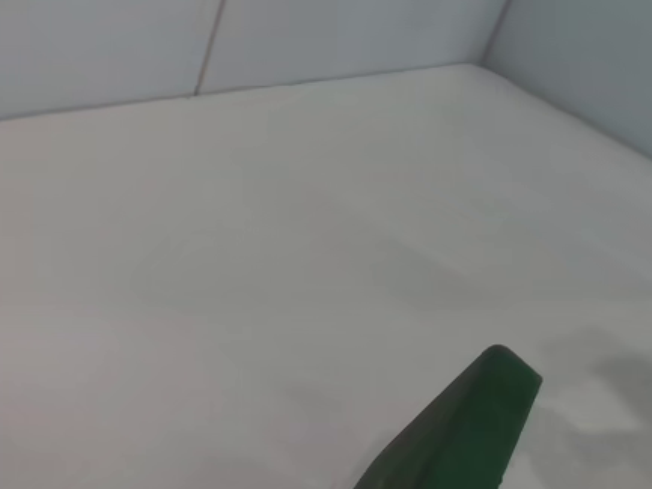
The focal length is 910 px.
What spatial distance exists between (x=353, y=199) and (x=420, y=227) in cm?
3.9

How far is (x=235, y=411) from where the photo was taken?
0.309m

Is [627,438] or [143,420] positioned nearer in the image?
[143,420]

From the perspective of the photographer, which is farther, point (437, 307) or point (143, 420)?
point (437, 307)

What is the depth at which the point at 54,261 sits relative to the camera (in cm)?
34.6

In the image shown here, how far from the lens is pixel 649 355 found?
0.450m

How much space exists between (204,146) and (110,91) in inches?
2.01

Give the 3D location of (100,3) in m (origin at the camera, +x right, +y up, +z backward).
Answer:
(-0.099, 0.106, -0.414)

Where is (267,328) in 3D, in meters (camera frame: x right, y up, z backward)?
(-0.023, -0.033, -0.356)

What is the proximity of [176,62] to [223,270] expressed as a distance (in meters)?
0.148

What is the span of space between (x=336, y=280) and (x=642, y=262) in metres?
0.236

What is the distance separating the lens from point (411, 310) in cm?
40.5

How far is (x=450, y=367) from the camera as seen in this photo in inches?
14.85

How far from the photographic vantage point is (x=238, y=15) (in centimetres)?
49.5

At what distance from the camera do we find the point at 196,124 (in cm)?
48.4

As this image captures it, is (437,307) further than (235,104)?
No

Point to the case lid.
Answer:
[434,488]

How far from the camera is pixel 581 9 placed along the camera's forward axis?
731 mm
